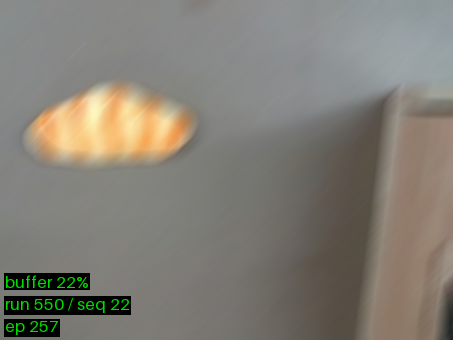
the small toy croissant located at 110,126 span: 136 millimeters.
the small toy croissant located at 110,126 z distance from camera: 583 millimeters.
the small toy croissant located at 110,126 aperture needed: 64 millimeters.
